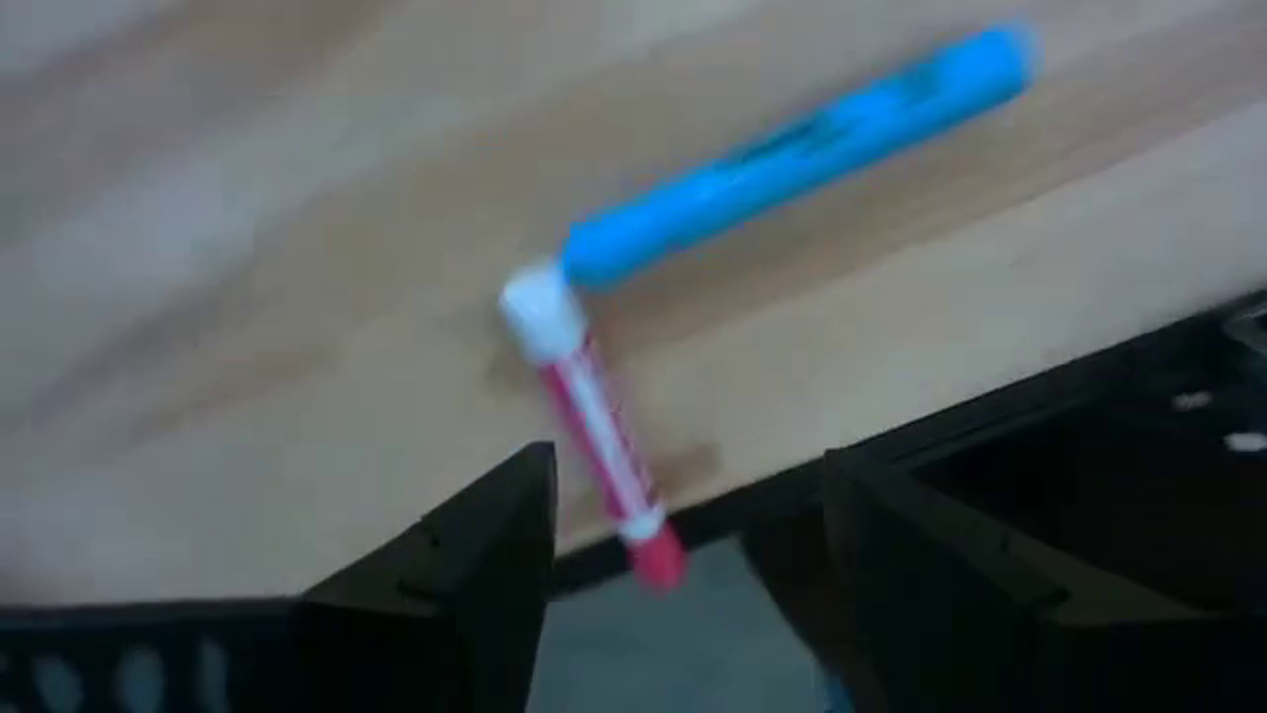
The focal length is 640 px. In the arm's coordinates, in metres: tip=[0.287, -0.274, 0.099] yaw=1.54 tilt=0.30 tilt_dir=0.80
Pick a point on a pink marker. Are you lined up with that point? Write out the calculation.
Pink marker: at (543, 313)
Where the gripper would land: (608, 276)
Error right in the image ≈ -0.020 m
Error up in the image ≈ -0.004 m
Image right, in the arm's axes = (cos(yaw), sin(yaw)) = (cos(1.54), sin(1.54)) = (0.031, 1.000)
Image up, in the arm's axes = (-sin(yaw), cos(yaw)) = (-1.000, 0.031)
Move = error right * image right + error up * image up = -0.020 * (0.031, 1.000) + (-0.004) * (-1.000, 0.031) = (0.003, -0.020) m
Target = tip + move = (0.287, -0.274) + (0.003, -0.020) = (0.290, -0.294) m
Distance to move = sqrt(0.003^2 + (-0.020)^2) = 0.02022 m
Lined up (within 0.02 m)? 0.02022 >= 0.02, so no
